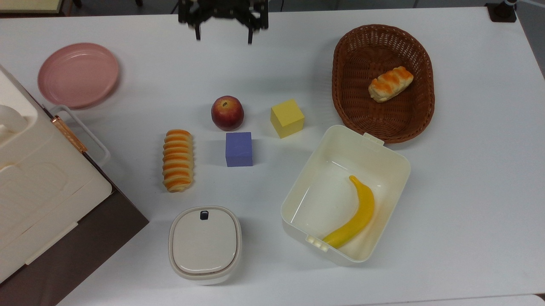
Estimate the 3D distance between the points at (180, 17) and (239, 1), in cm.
11.5
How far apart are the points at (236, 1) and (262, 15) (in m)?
0.069
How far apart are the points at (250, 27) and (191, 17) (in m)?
0.100
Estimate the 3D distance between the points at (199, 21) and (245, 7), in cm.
8.5
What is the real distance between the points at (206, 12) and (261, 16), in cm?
8.8
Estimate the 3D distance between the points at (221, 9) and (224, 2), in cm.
5.1
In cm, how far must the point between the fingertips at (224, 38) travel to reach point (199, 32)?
4.7
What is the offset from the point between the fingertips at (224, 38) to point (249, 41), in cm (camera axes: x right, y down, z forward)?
4.7, 0.8, -0.7
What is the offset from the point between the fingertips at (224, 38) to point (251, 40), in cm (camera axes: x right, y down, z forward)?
5.1, 0.5, -0.4
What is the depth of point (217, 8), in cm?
59.8
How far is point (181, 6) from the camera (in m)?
0.600
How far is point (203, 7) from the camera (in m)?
0.604
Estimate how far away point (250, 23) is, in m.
0.639
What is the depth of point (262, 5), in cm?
60.1
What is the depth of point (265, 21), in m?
0.635
